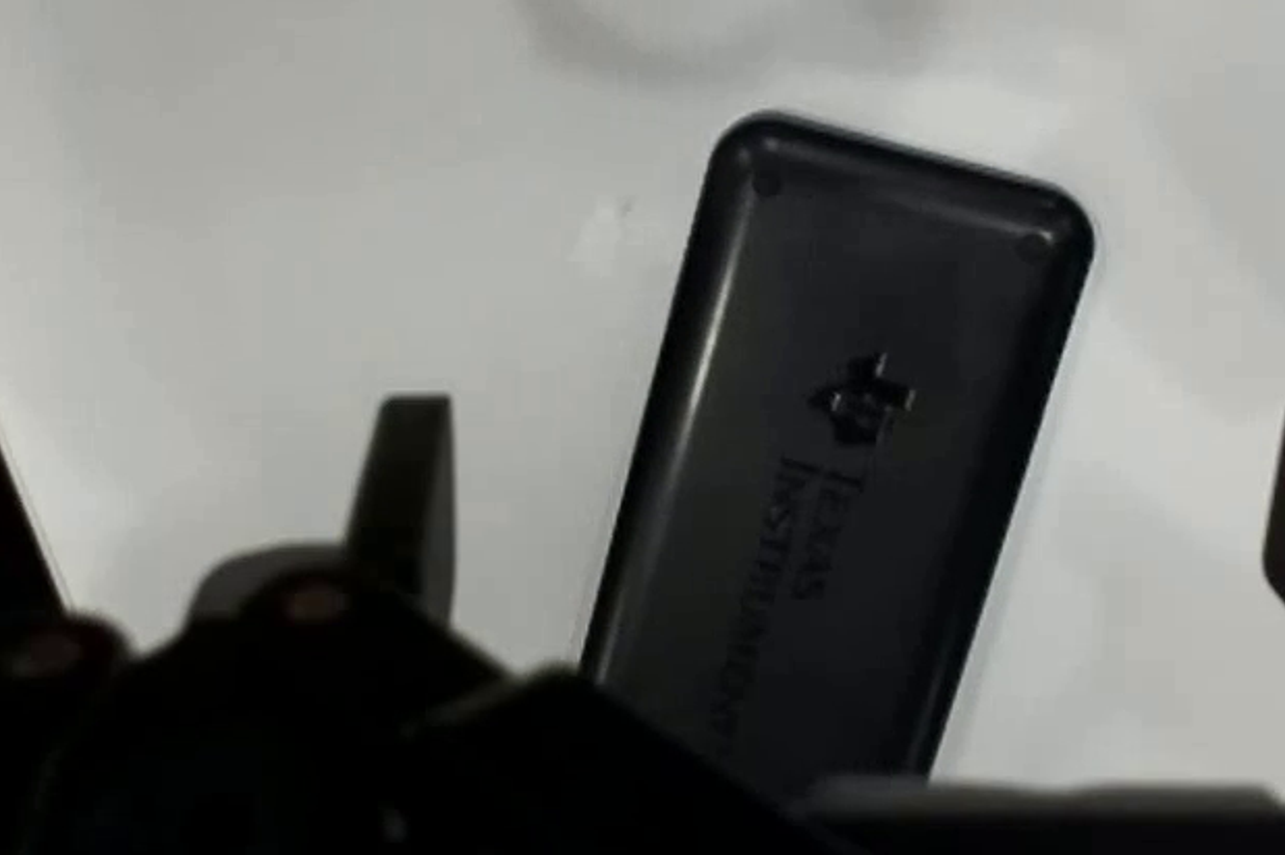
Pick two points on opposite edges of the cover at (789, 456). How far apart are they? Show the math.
Actual size ≈ 8.5 cm
Edges: (643, 417), (1012, 516)
Apparent size = √((1012 − 643)² + (516 − 417)²) = 382 px
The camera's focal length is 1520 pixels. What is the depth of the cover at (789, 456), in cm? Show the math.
Distance from the camera = focal length × actual size / apparent size = 1520 × 8.5 / 382 = 33.8 cm
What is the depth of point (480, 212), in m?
0.35
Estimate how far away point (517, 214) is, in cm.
35.2
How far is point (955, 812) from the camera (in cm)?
9.6
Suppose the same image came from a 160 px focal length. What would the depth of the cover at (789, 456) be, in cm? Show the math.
Distance from the camera = focal length × actual size / apparent size = 160 × 8.5 / 382 = 3.6 cm
